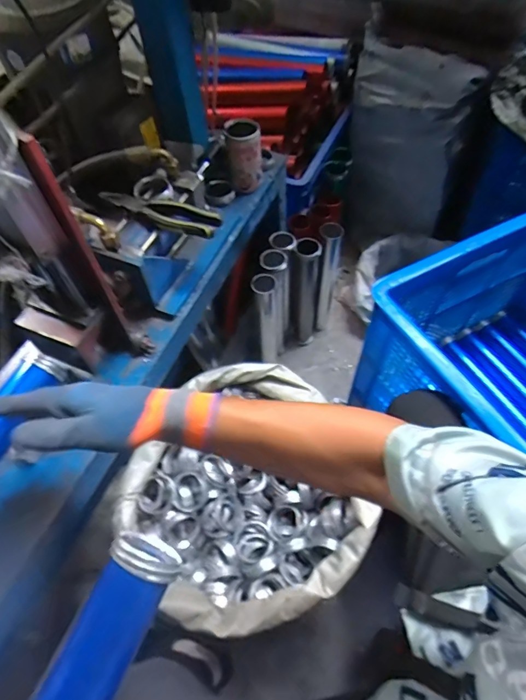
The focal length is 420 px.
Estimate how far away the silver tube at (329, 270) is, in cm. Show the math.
Edge pixels: (329, 222), (324, 329)
True size parallel to the image plane ≈ 26.9 cm
Size in pixels = √((329 − 324)² + (329 − 222)²) = 107 px
Depth = focal length × true size ÷ size in pixels = 420 × 26.9 ÷ 107 = 105.6 cm
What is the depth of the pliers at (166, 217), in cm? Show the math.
Edge pixels: (99, 196), (221, 223)
True size parallel to the image plane ≈ 19.0 cm
Size in pixels = √((221 − 99)² + (223 − 196)²) = 125 px
Depth = focal length × true size ÷ size in pixels = 420 × 19.0 ÷ 125 = 63.8 cm
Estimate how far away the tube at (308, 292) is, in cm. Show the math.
Edge pixels: (308, 238), (308, 343)
True size parallel to the image plane ≈ 25.8 cm
Size in pixels = 343 − 238 = 105 px
Depth = focal length × true size ÷ size in pixels = 420 × 25.8 ÷ 105 = 103.2 cm
